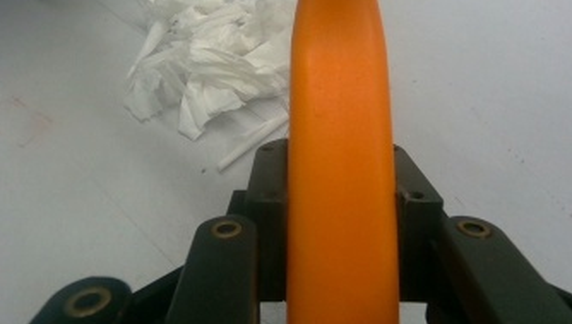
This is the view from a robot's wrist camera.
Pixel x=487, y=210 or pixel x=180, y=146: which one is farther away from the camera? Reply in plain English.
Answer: Pixel x=180, y=146 is more distant.
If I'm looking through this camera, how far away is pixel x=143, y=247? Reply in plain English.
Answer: About 19cm from the camera.
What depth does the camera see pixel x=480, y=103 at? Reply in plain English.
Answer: Roughly 22cm.
